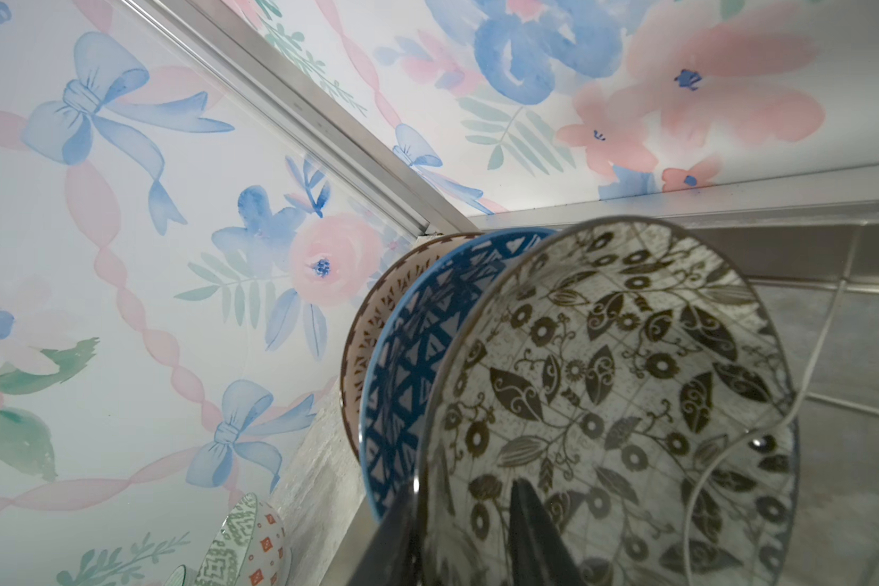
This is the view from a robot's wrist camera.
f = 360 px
Which way does the pale green patterned bowl at pixel <240, 579> travel if it's shoved outward, away from the photo's middle, left or right? -> left
If the camera had to face away from the pale green patterned bowl at pixel <240, 579>, which way would it rotate, right or left? -> right
